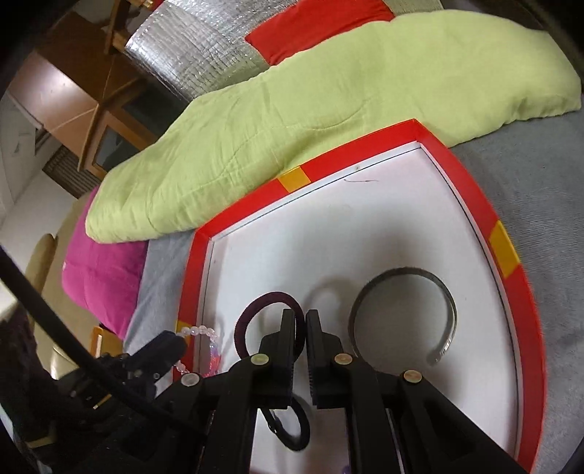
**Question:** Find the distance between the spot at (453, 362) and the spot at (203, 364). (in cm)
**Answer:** Straight line: 21.0 centimeters.

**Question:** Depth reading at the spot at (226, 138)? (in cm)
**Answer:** About 20.8 centimeters.

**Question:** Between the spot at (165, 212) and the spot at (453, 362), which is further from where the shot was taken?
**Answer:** Probably the spot at (165, 212).

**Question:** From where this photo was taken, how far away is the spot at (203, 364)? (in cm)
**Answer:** The spot at (203, 364) sits about 19.1 centimeters away.

